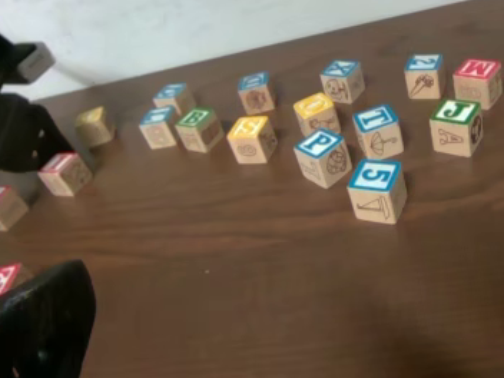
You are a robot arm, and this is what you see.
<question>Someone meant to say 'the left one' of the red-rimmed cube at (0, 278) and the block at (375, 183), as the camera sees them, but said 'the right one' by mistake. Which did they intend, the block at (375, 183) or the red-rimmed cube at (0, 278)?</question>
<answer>The red-rimmed cube</answer>
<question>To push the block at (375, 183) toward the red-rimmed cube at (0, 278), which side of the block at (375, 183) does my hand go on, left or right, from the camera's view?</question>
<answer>Right</answer>
